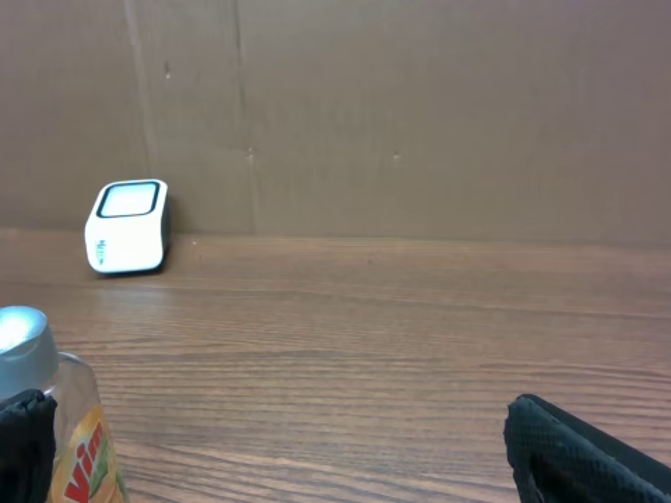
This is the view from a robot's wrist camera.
**Could you estimate how far the bottle @ (x=11, y=361) is from the fingertips of the gripper, in cm? Round it. Just the number.**
13

